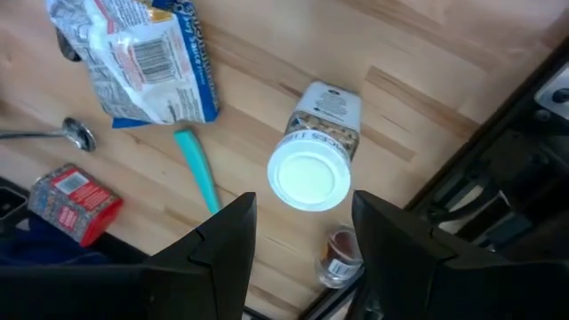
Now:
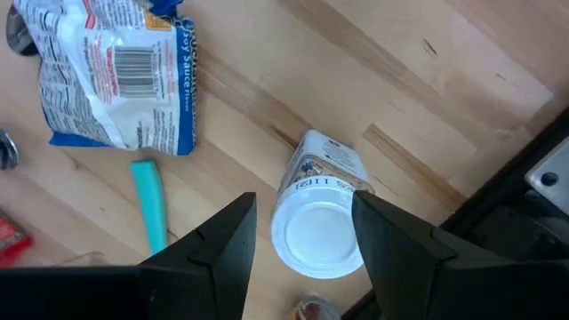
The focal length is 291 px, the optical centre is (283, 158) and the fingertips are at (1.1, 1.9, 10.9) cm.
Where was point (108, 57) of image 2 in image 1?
[130, 54]
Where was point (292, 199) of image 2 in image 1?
[279, 151]
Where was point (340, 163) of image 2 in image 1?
[329, 113]
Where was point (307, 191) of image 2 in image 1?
[289, 145]
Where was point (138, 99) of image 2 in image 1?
[161, 83]
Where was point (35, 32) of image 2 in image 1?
[75, 45]
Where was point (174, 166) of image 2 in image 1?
[208, 131]
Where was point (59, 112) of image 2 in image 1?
[110, 104]
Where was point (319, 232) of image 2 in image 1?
[305, 175]
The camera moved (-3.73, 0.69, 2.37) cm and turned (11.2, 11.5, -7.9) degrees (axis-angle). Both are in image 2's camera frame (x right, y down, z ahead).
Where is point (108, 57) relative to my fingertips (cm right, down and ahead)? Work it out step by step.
In image 1: (130, 54)
Lens distortion: small
Corrected for the turn = (130, 54) rotated by (-11.2, -11.5, 7.9) degrees = (72, 80)
Parallax in x = 72 - 108 = -36 px
Pixels from centre = 72 - 283 = -211 px
Depth = (focal length * move right - pixels from centre * move ahead) / parallax = (291 * (-3.73) - (-211) * 2.37) / (-36) = (-1085.43 - (-500.07)) / (-36) = -585.36 / (-36) = 16.3 cm
Right of the camera ≈ -9.9 cm
Down from the camera ≈ -5.8 cm
Offset = (right, down, depth) - fingertips = (-9.9, -5.8, 16.3) - (1.1, 1.9, 10.9) = (-11.0, -7.7, 5.4) cm
Between the fingers? no
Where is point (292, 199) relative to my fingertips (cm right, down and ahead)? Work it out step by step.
In image 1: (279, 151)
Lens distortion: small
Corrected for the turn = (279, 151) rotated by (-11.2, -11.5, 7.9) degrees = (216, 204)
Parallax in x = 216 - 292 = -76 px
Pixels from centre = 216 - 283 = -67 px
Depth = (focal length * move right - pixels from centre * move ahead) / parallax = (291 * (-3.73) - (-67) * 2.37) / (-76) = (-1085.43 - (-158.79)) / (-76) = -926.64 / (-76) = 12.2 cm
Right of the camera = (x - centre x) * depth / focal length = (292 - 283) * 12.2 / 291 = 0.4 cm
Down from the camera = (y - centre y) * depth / focal length = (199 - 158) * 12.2 / 291 = 1.7 cm
Offset = (right, down, depth) - fingertips = (0.4, 1.7, 12.2) - (1.1, 1.9, 10.9) = (-0.7, -0.2, 1.3) cm
Between the fingers? maybe
